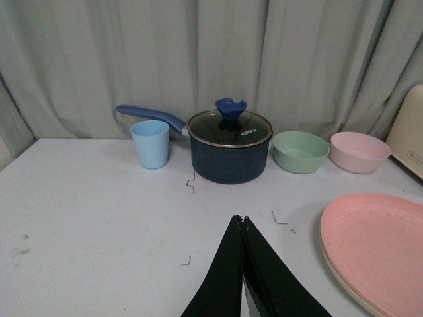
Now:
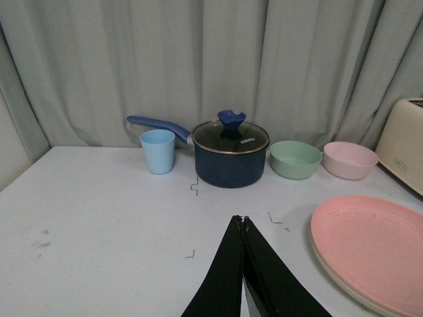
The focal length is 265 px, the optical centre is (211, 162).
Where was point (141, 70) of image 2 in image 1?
[130, 55]
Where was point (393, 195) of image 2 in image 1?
[407, 190]
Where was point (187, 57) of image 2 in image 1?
[181, 39]
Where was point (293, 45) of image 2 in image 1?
[299, 24]
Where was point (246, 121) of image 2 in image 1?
[247, 111]
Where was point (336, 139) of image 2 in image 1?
[343, 129]
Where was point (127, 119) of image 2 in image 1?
[117, 108]
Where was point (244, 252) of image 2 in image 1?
on the gripper
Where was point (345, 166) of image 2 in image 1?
[354, 159]
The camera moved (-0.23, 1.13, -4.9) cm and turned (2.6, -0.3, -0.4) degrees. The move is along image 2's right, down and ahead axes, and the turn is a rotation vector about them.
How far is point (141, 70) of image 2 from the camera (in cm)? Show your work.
Match in image 1: (130, 55)
Lens distortion: small
Without the rotation = (130, 55) rotated by (-2.6, 0.3, 0.4) degrees = (134, 68)
Shift in x = 134 - 141 = -7 px, too small to triangulate
Depth by eye ≈ 57.5 cm
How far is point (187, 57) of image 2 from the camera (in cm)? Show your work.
Match in image 1: (181, 39)
Lens distortion: small
Without the rotation = (181, 39) rotated by (-2.6, 0.3, 0.4) degrees = (184, 53)
Shift in y = 53 - 57 = -4 px, too small to triangulate
Depth by eye ≈ 56.6 cm
